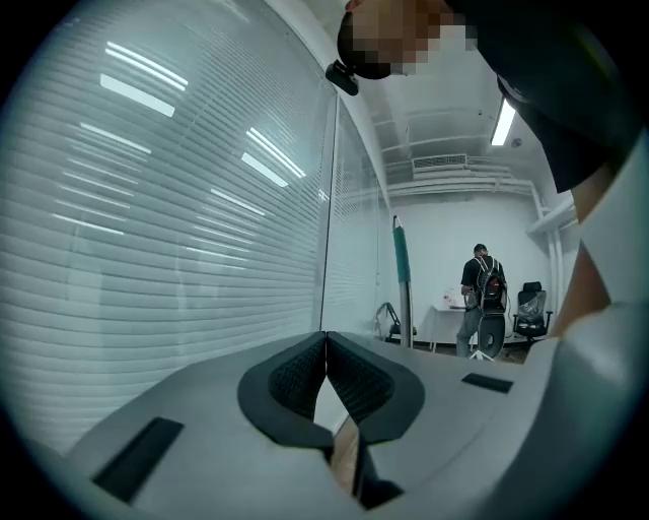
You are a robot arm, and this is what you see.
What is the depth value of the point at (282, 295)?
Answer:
Close to 38.8 cm.
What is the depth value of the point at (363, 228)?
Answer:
Close to 102.4 cm.
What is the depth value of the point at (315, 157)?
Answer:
Close to 52.4 cm.
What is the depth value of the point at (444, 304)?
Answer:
Close to 209.3 cm.
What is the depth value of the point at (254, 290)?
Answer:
Close to 31.3 cm.
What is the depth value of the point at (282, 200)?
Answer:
Close to 38.6 cm.
